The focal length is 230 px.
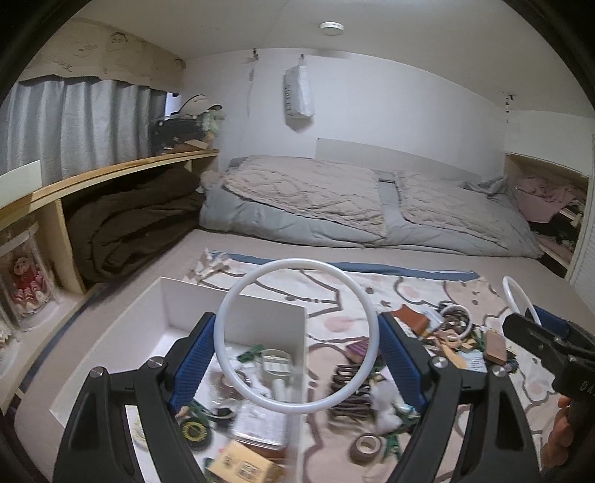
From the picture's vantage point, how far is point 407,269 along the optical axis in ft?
2.220

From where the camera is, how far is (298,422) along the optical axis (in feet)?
0.623

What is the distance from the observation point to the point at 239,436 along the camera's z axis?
8.30 inches

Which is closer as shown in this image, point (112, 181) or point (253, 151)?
point (112, 181)

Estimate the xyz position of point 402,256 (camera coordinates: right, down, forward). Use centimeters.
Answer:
(42.2, 0.6, 83.4)

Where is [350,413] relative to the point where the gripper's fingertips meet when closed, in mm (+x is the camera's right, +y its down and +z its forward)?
(76, 181, 120)

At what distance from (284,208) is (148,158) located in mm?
538

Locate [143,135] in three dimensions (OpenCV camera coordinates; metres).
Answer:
(-0.760, -0.600, 0.845)

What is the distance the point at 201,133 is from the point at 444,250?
1270 millimetres

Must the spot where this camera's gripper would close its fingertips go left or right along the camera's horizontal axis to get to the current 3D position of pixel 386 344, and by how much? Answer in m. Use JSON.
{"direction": "right", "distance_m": 0.042}

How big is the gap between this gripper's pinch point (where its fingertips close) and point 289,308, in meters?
0.226

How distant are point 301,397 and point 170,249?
669 millimetres

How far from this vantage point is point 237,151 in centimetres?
118.0

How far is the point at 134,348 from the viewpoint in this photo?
27.2 centimetres

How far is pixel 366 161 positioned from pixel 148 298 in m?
1.209

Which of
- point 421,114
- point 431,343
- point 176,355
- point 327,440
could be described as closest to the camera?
point 176,355

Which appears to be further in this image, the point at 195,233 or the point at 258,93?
the point at 258,93

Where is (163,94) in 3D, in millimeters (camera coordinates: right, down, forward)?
(-749, -917, 895)

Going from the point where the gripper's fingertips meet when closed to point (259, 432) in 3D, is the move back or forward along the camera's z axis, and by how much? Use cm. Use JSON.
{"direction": "forward", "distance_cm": 9.5}

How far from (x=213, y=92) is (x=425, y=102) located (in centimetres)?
123.9

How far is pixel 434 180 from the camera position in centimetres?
101.2

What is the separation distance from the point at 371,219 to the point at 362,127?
23.36 inches

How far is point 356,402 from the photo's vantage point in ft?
0.867

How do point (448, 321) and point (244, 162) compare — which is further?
point (244, 162)

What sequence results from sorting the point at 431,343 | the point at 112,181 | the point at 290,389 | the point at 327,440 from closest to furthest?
the point at 327,440, the point at 290,389, the point at 431,343, the point at 112,181

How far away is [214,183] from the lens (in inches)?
33.24
